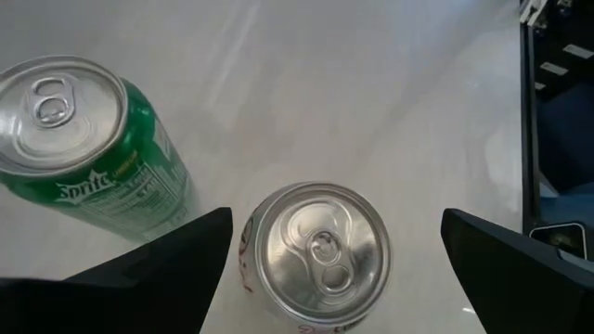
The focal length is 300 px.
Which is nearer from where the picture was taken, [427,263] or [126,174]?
[126,174]

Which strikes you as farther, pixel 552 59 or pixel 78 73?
pixel 552 59

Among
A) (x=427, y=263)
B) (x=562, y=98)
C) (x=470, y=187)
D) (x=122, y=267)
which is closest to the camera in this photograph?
(x=122, y=267)

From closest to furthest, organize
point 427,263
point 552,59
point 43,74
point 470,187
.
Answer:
point 43,74
point 427,263
point 470,187
point 552,59

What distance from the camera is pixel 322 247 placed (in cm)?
11.4

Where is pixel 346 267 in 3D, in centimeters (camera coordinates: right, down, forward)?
(1.8, 3.7, 11.2)

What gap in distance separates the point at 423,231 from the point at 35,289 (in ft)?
0.862

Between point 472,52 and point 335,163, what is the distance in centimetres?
23.6

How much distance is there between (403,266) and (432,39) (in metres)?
0.264

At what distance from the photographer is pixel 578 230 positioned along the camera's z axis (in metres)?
0.226

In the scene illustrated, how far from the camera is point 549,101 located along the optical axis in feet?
1.948

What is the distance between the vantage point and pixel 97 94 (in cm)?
12.0

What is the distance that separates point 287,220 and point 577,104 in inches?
40.88

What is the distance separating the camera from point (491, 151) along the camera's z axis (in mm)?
303

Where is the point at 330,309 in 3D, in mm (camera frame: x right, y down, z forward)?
(11, 50, 107)

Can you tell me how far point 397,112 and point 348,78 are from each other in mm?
60

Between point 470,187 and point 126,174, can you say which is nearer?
point 126,174

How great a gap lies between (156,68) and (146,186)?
17.2 centimetres

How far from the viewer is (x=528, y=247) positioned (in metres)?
0.071

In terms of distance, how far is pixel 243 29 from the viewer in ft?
0.999

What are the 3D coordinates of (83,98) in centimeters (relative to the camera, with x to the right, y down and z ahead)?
(-8.6, -2.8, 11.8)

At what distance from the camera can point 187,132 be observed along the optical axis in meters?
0.252

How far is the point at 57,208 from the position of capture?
0.120 meters
